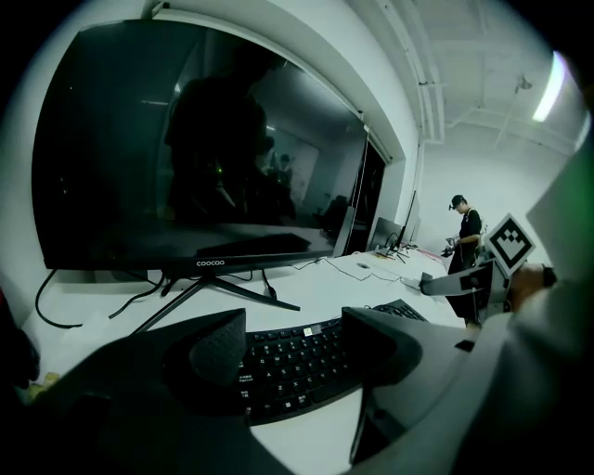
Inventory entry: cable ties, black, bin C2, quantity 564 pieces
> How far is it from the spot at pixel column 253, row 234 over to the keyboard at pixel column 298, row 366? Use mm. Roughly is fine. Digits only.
211
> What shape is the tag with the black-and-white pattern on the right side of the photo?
Square
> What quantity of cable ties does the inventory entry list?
The entry lists 564 pieces.
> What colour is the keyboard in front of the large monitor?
The keyboard is black.
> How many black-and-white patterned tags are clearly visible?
Just one
